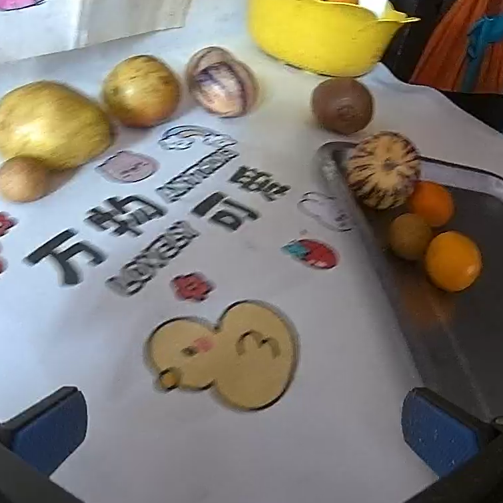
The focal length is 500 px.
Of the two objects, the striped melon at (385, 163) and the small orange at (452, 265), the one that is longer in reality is the striped melon.
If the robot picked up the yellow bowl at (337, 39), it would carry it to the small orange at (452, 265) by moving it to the right in the frame.
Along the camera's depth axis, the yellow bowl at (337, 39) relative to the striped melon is farther.
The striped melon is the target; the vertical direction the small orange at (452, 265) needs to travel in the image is up.
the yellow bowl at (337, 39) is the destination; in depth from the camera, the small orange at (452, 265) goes farther
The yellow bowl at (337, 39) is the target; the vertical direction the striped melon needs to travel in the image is up.
